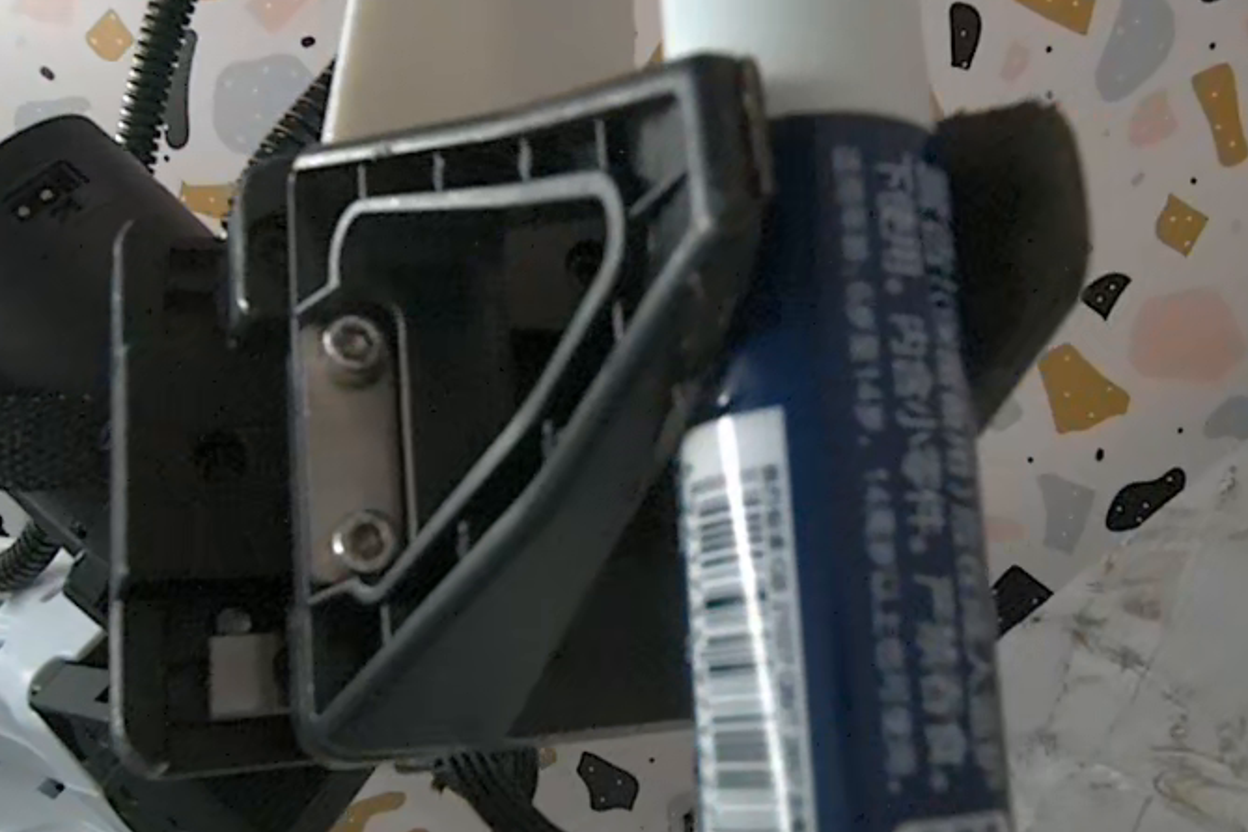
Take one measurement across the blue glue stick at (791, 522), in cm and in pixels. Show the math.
Real size ≈ 2.3 cm
Endpoints: (683, 528), (979, 514)
Size in the image = √((979 - 683)² + (528 - 514)²) = 296 px
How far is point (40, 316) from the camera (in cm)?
21.3
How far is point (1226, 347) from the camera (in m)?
0.69
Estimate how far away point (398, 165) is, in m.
0.13
